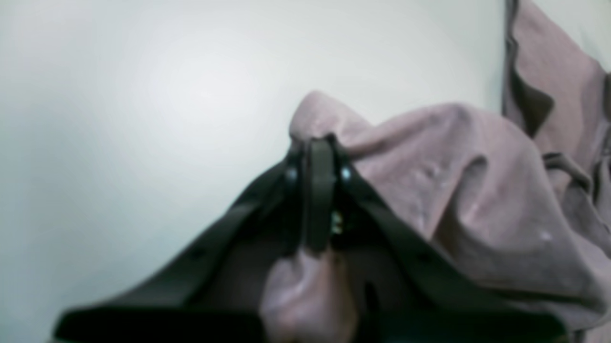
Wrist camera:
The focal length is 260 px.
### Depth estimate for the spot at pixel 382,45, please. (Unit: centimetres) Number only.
13.9

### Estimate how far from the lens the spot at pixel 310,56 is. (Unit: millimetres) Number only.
122

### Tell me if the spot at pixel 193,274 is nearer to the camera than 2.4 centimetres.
No

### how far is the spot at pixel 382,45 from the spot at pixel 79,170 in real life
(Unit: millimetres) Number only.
145

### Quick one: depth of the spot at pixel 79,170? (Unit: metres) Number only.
0.088

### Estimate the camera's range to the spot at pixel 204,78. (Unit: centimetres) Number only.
10.5

